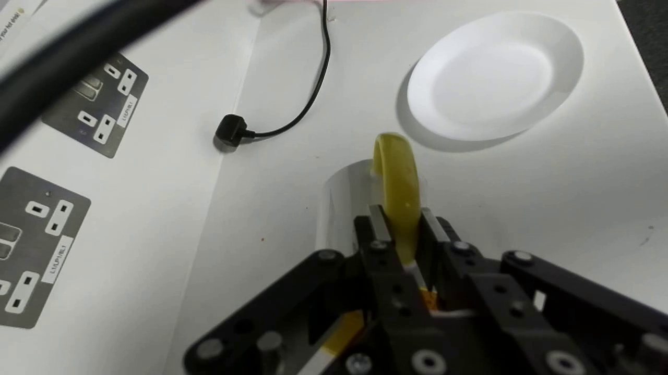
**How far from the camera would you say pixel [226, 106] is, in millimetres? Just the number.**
659

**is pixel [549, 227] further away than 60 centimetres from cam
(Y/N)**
N

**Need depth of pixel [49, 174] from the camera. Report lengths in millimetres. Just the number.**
396

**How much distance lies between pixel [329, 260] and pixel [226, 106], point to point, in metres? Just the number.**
0.598

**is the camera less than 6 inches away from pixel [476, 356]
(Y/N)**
Y

